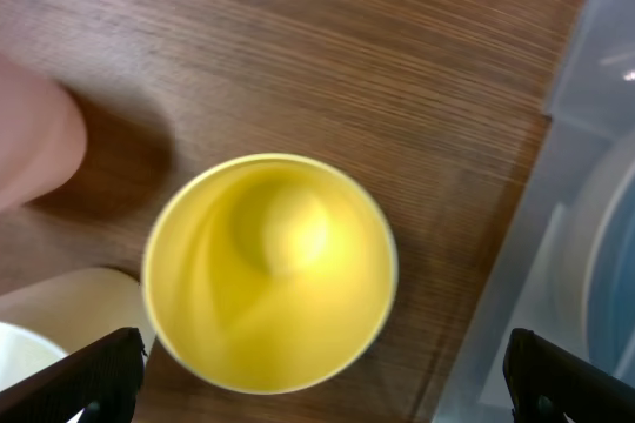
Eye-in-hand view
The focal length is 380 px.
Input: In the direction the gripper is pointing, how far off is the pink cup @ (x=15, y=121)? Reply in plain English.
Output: Counting only the direction the gripper points, the pink cup @ (x=15, y=121) is ahead of the jaw tips by 2.0 inches.
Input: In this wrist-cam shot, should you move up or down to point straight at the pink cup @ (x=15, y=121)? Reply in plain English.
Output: For pointing at the pink cup @ (x=15, y=121), the required shift in the wrist image is up.
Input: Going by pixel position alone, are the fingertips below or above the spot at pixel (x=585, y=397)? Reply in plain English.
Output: In the shot, the fingertips are above the spot at pixel (x=585, y=397).
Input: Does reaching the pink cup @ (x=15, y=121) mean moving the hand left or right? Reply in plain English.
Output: Relative to the end effector, the pink cup @ (x=15, y=121) falls on the left.
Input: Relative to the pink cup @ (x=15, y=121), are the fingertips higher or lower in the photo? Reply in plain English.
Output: In the photo, the fingertips appear lower than the pink cup @ (x=15, y=121).
